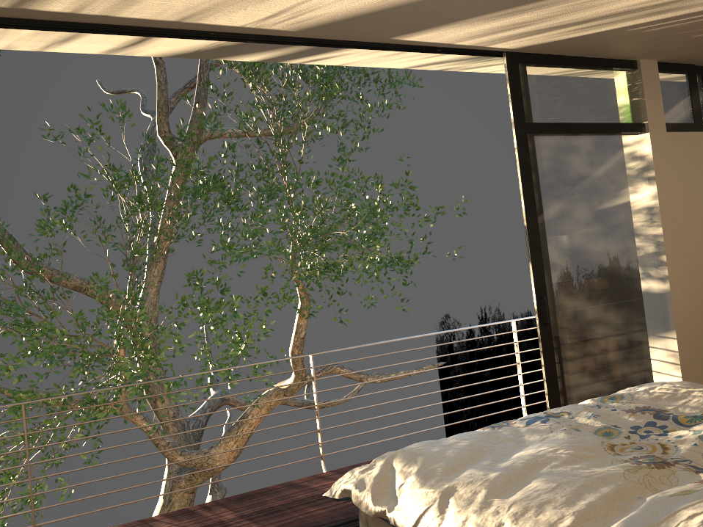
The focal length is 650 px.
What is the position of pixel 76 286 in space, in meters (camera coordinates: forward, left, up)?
(11.06, 4.48, -0.37)

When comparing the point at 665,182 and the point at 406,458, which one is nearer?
the point at 406,458

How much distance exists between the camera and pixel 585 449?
203 centimetres

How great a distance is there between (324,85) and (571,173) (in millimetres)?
4354

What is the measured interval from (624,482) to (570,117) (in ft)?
9.22

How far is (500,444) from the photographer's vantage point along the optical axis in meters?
2.33

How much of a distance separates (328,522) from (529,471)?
1.72m

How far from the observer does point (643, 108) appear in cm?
419

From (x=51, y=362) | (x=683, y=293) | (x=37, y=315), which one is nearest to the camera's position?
(x=683, y=293)

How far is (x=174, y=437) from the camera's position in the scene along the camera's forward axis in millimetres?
11625

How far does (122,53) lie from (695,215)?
148 inches

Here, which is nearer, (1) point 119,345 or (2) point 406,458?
(2) point 406,458

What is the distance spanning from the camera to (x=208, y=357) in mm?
7665

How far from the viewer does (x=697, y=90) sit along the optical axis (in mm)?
4413

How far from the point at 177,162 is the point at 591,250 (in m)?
4.76

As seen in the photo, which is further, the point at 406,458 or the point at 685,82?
the point at 685,82

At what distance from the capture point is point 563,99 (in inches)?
156

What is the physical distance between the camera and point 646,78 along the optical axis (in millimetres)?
4194

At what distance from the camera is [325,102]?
25.6 ft

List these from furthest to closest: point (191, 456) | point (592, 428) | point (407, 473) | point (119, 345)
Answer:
point (191, 456) → point (119, 345) → point (592, 428) → point (407, 473)

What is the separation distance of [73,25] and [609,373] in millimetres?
3459

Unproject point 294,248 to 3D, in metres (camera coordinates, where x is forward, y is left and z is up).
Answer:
(6.37, 0.55, 0.15)

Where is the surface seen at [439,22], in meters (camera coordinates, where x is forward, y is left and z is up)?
(3.06, -0.42, 1.16)
